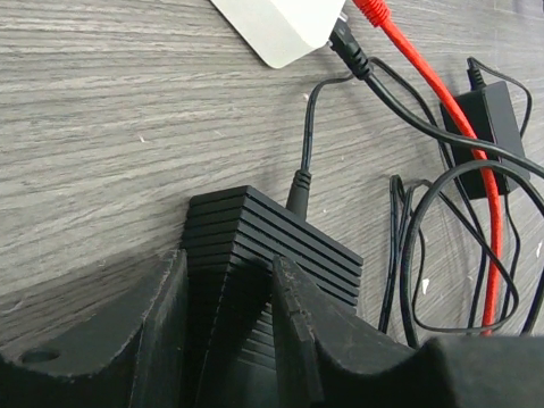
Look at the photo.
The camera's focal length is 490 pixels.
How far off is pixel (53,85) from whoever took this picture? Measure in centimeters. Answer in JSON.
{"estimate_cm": 13.6}
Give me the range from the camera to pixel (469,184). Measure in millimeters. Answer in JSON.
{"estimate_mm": 334}
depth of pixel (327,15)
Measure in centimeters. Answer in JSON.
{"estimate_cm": 20.4}
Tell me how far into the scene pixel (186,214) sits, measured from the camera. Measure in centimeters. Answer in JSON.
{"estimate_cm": 16.1}
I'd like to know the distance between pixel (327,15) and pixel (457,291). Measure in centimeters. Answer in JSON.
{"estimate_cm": 19.4}
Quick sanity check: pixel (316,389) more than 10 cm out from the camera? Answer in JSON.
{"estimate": false}
